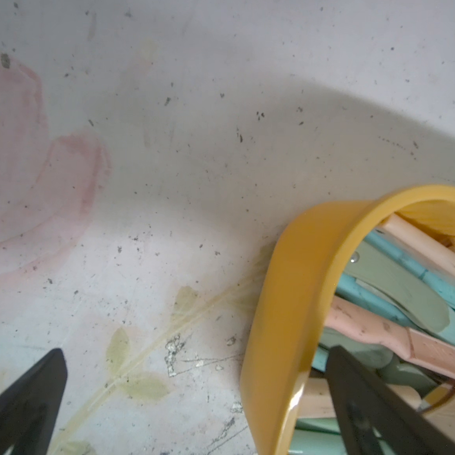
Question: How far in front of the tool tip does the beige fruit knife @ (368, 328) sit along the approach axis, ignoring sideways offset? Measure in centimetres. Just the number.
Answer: 4.1

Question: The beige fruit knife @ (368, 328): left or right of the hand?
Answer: right

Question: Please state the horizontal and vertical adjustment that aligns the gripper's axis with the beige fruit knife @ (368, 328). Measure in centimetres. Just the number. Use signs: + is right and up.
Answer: [9.4, -3.0]

